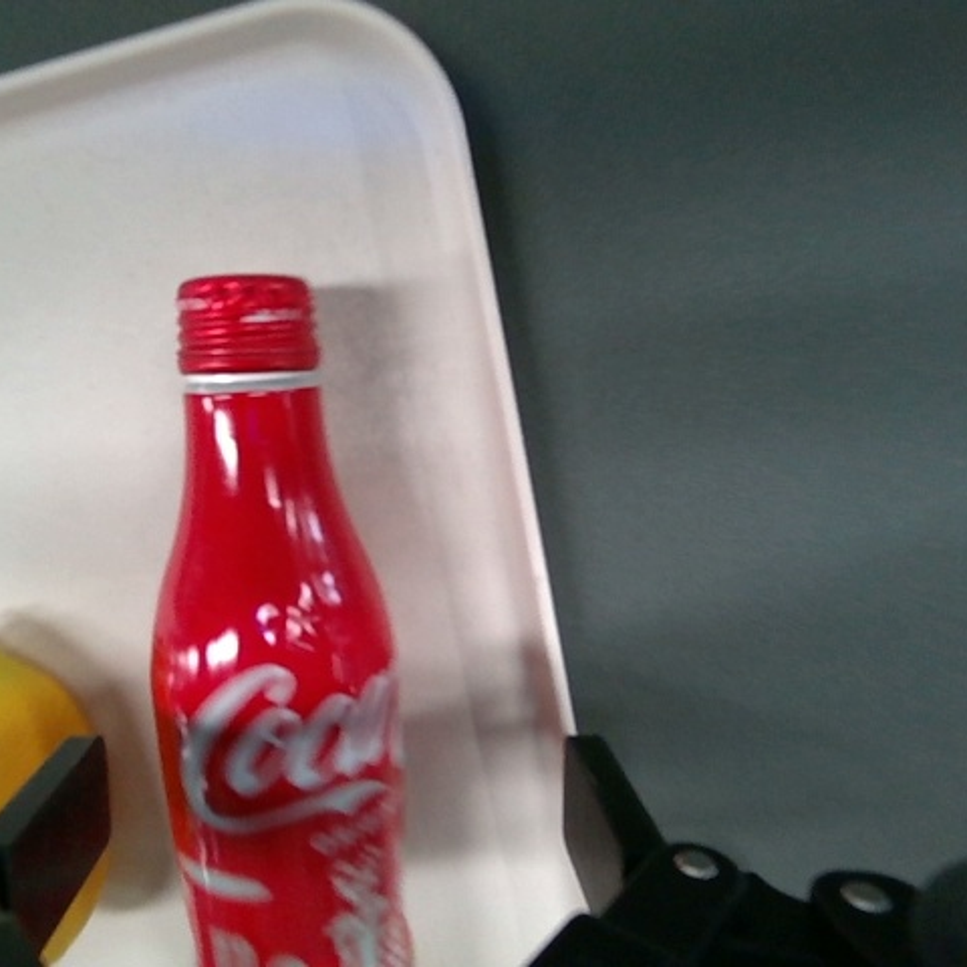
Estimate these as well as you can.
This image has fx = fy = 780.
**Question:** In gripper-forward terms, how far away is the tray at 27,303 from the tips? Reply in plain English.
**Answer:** Along the gripper's pointing direction, the tray at 27,303 lies ahead of the fingertips by 0.04 m.

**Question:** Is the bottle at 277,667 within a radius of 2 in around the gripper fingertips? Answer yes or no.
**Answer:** Yes

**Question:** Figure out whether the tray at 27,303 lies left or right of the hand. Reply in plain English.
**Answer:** Horizontally, the tray at 27,303 is offset from the gripper to the left.

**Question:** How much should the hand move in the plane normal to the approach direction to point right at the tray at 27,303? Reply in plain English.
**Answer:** To center the tray at 27,303 on the tool axis, the gripper moves 0.07 m left and 0.09 m up.

